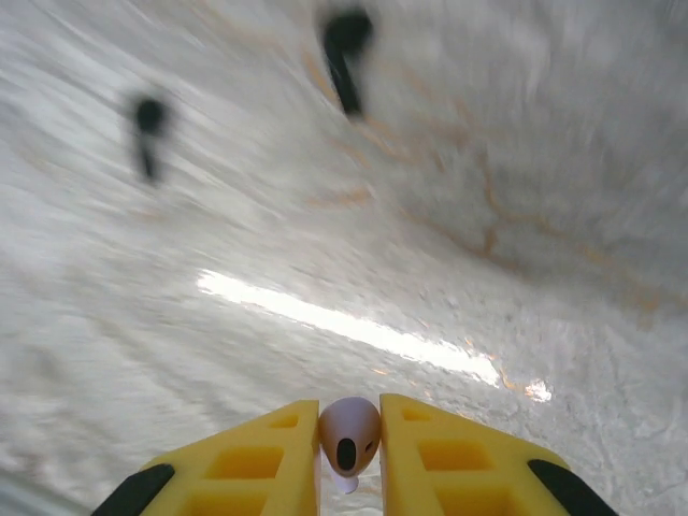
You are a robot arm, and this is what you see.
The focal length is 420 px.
[request] Ranking the spot at pixel <49, 315> and the spot at pixel <224, 33> by distance from the camera, which comes out farther? Answer in JSON.
[reply] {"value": "spot at pixel <49, 315>"}
[request] Quick sanity check: the spot at pixel <490, 221> more than 8 inches out from the camera? Answer in JSON.
[reply] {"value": false}
[request] Does the spot at pixel <115, 400> lie beyond 3 inches of the camera? Answer in JSON.
[reply] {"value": true}
